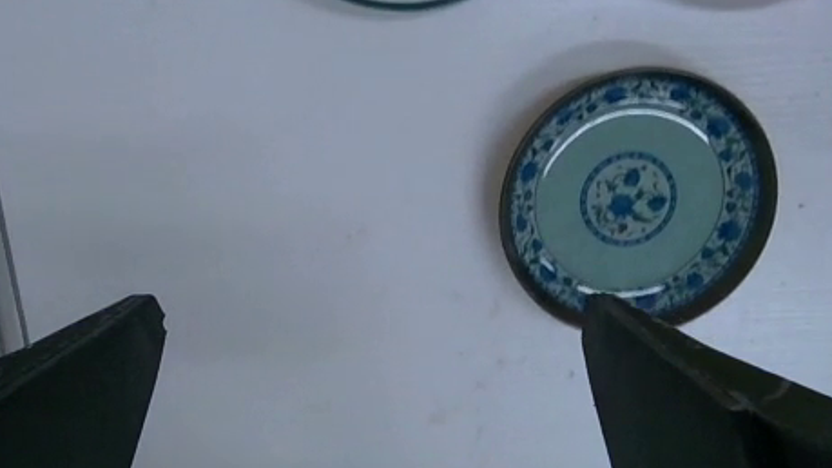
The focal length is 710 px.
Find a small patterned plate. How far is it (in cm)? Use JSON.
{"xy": [640, 184], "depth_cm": 39.1}
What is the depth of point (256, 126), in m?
0.392
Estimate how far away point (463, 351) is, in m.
0.428
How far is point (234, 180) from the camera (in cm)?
40.0
